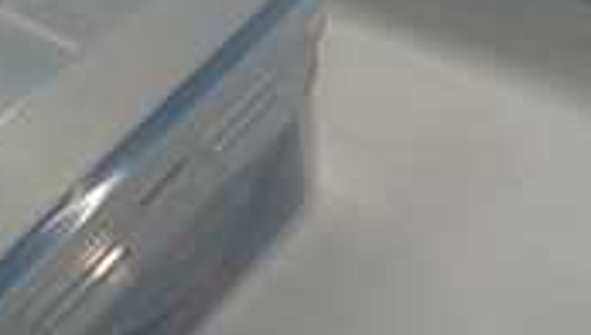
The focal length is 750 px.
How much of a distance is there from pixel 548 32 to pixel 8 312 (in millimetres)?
182

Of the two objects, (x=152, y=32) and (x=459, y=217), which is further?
(x=459, y=217)

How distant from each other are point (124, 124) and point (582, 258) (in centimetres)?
11.6

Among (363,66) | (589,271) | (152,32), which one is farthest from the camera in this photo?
(363,66)

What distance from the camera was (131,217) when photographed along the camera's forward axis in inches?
4.74

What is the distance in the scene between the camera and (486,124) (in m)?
0.212

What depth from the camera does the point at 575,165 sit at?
200 millimetres

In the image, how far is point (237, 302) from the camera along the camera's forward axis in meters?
0.181

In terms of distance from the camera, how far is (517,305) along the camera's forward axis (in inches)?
6.88

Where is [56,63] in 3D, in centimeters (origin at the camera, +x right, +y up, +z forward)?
(-4.4, 1.9, 13.6)

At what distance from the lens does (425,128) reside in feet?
0.699

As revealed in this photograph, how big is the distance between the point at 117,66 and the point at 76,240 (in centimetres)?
3.6

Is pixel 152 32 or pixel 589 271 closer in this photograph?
pixel 152 32

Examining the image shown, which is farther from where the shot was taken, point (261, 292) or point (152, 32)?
point (261, 292)

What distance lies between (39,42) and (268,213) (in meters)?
0.079

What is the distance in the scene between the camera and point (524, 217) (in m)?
0.191

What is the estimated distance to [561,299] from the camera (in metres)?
0.175

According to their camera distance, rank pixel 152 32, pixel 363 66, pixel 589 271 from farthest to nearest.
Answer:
pixel 363 66 > pixel 589 271 > pixel 152 32

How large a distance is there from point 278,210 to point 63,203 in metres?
0.088

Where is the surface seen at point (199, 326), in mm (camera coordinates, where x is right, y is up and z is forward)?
(-24, -39, 178)

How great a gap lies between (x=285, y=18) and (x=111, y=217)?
0.159 ft

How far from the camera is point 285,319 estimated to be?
0.177m

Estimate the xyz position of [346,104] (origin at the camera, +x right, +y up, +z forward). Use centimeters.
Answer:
(1.4, 1.8, 22.1)
